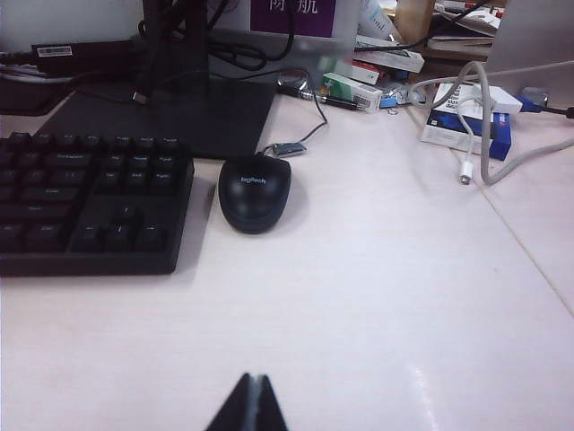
Operator: Let's figure out how wide the mouse is.
Robot: About 6.0cm
Operator: What's the straight distance from the mouse @ [255, 191] over to the keyboard @ [86, 202]?
Robot: About 12.4cm
